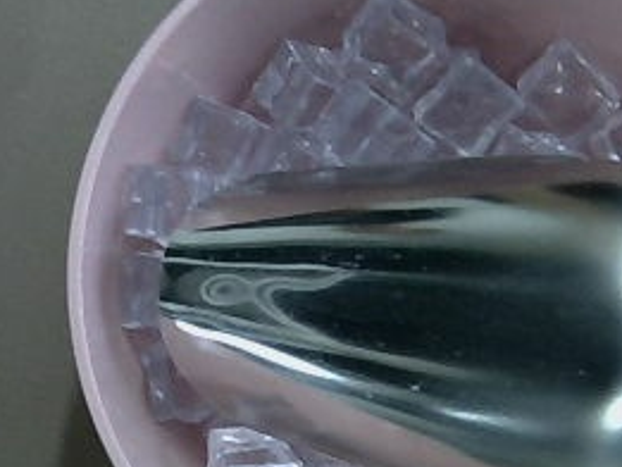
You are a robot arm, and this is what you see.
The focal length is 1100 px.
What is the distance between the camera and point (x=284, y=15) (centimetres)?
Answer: ~31.7 cm
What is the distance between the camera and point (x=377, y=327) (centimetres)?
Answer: ~26.9 cm
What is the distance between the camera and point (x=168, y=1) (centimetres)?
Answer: ~38.6 cm
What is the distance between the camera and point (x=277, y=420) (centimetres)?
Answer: ~28.8 cm
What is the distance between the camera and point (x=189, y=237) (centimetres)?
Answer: ~28.5 cm
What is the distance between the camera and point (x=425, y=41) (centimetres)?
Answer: ~32.9 cm
